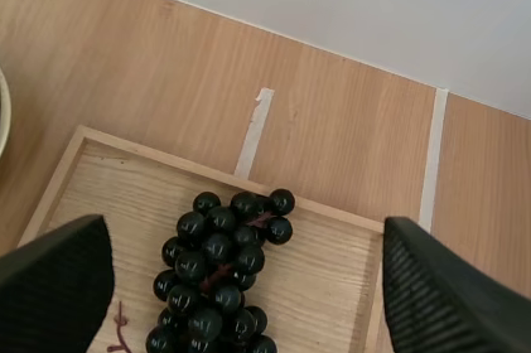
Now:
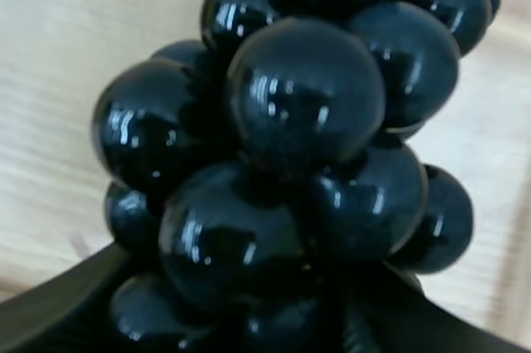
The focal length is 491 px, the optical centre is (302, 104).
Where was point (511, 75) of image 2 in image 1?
[349, 238]
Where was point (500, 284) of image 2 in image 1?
out of view
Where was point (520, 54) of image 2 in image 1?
[352, 228]
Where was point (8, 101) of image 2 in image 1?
hidden
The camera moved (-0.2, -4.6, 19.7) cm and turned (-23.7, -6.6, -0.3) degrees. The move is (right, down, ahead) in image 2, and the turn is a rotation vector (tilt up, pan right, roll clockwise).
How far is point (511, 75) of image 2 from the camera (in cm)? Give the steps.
Match in image 1: (349, 238)
Lens distortion: small
Without the rotation = (349, 238) rotated by (23.7, 6.6, 0.3) degrees = (406, 32)
Parallax in x = 406 - 511 = -105 px
Pixels from centre = 406 - 302 = 104 px
Depth = (focal length * move right - pixels from centre * move ahead) / parallax = (491 * (-0.2) - 104 * 19.7) / (-105) = (-98.2 - 2048.8) / (-105) = -2147 / (-105) = 20.4 cm
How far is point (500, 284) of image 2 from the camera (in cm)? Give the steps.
Match in image 1: out of view, so can't triangulate
Depth by eye ≈ 20.4 cm
